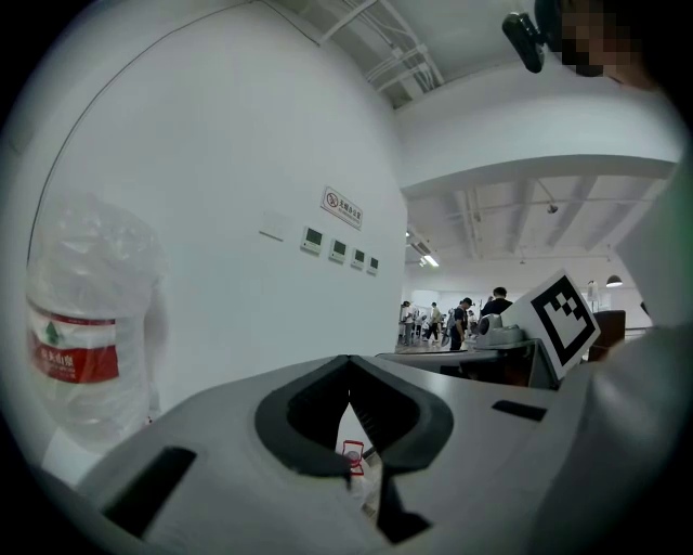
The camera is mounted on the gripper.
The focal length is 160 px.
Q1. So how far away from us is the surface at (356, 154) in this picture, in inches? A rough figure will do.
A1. Around 32 inches.

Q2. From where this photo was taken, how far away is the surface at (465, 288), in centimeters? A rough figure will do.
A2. About 425 centimeters from the camera.

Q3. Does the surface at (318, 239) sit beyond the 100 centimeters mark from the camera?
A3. No

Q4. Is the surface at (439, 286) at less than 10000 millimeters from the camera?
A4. Yes

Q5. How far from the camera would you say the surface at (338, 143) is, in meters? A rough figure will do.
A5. The camera is 0.72 meters from the surface at (338, 143).

